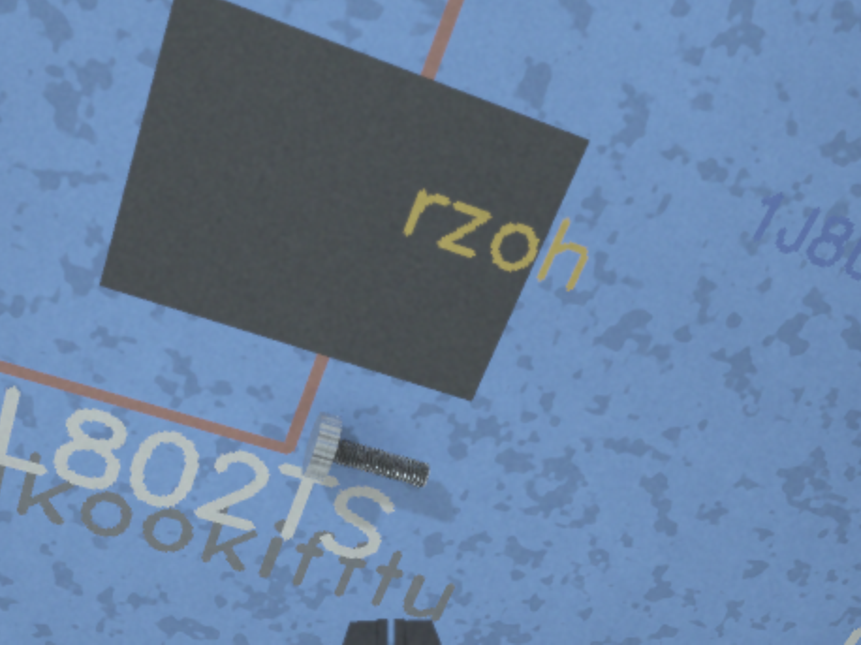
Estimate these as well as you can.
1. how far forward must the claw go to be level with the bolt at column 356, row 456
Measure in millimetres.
50 millimetres from the fingertips.
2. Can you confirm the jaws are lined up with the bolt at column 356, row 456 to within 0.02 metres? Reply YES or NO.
YES
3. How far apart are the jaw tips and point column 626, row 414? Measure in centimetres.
Approximately 8.2 centimetres.
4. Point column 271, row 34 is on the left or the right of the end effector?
Left.
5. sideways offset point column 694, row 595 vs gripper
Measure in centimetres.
It comes to 7.9 centimetres right.
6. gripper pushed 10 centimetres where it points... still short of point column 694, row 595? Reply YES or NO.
NO
